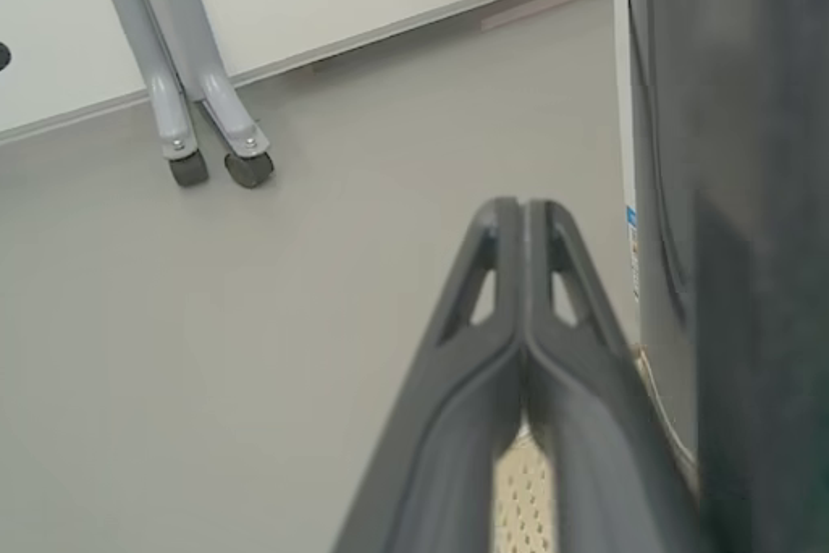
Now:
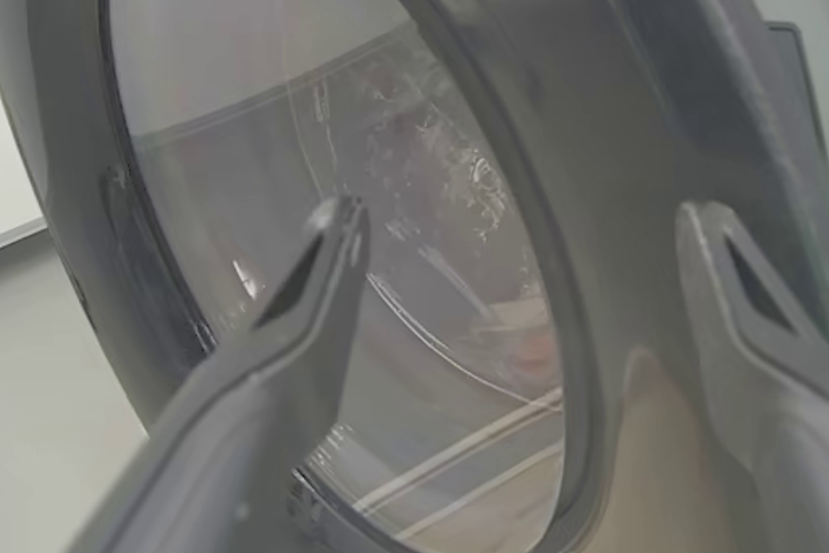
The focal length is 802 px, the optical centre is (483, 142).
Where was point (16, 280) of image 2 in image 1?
[441, 55]
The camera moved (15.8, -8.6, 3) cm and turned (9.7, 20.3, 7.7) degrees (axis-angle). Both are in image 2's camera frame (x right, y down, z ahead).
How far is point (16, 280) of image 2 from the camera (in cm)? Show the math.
Match in image 1: (441, 55)
Lens distortion: small
With the camera's turn undone = (441, 55) rotated by (-9.7, -20.3, -7.7) degrees = (135, 218)
Shift in x = 135 - 16 = 119 px
Pixels from centre = 135 - 483 = -348 px
Depth = (focal length · move right - pixels from centre · move ahead) / shift = (802 · 15.8 - (-348) · 3) / 119 = (12671.6 - (-1044)) / 119 = 13715.6 / 119 = 115.3 cm
